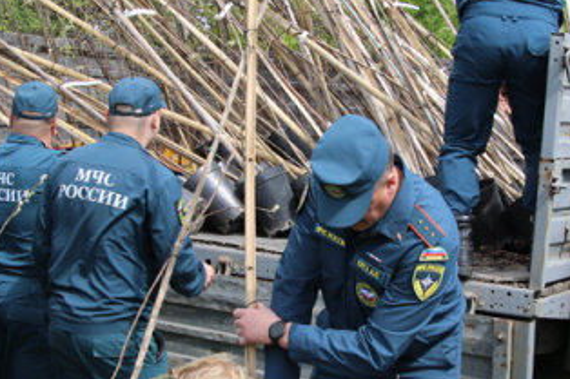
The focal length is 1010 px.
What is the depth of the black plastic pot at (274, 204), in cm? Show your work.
Endpoints: (271, 164), (271, 237)
Real size ≈ 32.9 cm
Size in pixels = 237 - 164 = 73 px
Distance from the camera = focal length × real size / size in pixels = 1010 × 32.9 / 73 = 455.2 cm
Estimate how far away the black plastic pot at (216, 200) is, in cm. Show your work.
Endpoints: (199, 169), (236, 232)
Real size ≈ 33.5 cm
Size in pixels = √((236 - 199)² + (232 - 169)²) = 73 px
Distance from the camera = focal length × real size / size in pixels = 1010 × 33.5 / 73 = 463.5 cm
